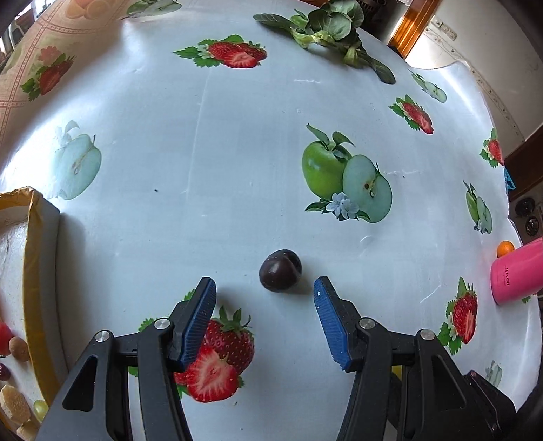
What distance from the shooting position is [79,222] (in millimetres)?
115

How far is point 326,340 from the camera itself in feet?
0.407

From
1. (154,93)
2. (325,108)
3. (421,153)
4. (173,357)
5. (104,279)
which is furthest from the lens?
(421,153)

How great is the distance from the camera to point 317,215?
0.154 metres

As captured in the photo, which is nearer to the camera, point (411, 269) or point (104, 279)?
point (104, 279)

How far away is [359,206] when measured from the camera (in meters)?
0.163

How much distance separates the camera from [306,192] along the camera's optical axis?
0.512 feet

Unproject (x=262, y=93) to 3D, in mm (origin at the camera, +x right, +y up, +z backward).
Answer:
(-7, 112, -167)

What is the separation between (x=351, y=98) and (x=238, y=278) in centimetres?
21.3

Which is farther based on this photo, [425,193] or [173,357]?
[425,193]

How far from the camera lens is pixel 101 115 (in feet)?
0.432

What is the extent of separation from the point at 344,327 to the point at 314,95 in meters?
0.195

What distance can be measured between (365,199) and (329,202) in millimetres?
34

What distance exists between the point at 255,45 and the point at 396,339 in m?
0.276

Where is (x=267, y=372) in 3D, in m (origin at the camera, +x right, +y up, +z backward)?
(-0.002, -0.094, -0.110)

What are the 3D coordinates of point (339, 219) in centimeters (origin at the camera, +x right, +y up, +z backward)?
(5.1, 0.1, -15.6)

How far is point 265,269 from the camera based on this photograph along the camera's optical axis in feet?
0.385

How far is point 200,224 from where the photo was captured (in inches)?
5.29

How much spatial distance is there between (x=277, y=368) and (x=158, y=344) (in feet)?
0.274

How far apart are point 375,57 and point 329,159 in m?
0.260

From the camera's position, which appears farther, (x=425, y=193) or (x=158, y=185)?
(x=425, y=193)

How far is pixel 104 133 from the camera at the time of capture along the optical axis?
0.131 meters

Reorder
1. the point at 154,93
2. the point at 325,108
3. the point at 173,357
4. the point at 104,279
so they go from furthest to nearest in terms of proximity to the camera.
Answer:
the point at 325,108, the point at 154,93, the point at 104,279, the point at 173,357
